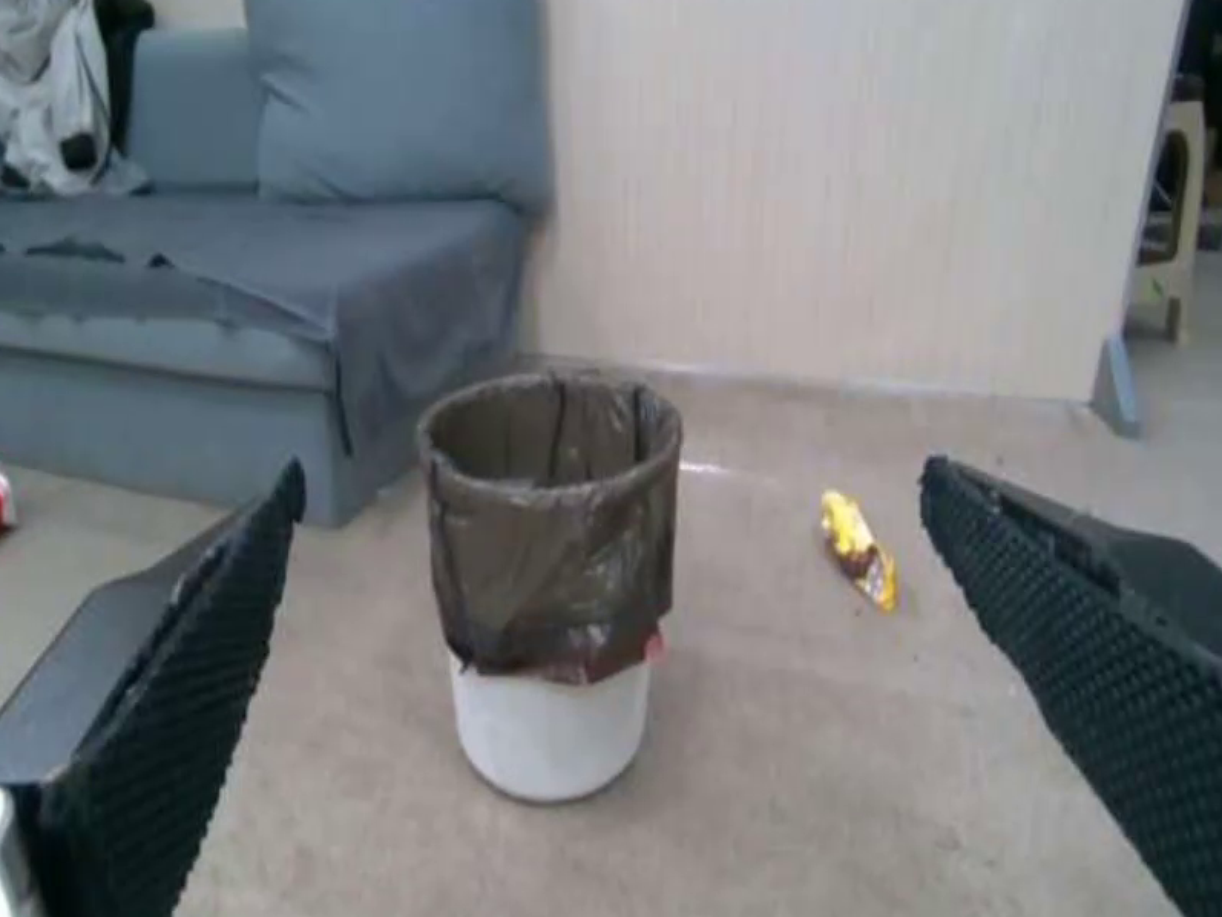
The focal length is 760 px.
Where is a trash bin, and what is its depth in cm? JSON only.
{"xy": [548, 466], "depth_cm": 83.0}
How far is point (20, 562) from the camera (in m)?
1.113
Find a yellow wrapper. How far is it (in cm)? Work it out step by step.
Location: (860, 554)
Opposite edges: (822, 495), (894, 605)
Apparent size = √((894 − 822)² + (605 − 495)²) = 131 px
Real size ≈ 17.8 cm
Distance from the camera = focal length × real size ÷ apparent size = 760 × 17.8 ÷ 131 = 103.3 cm
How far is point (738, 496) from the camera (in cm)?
124.1
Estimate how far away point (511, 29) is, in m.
1.574
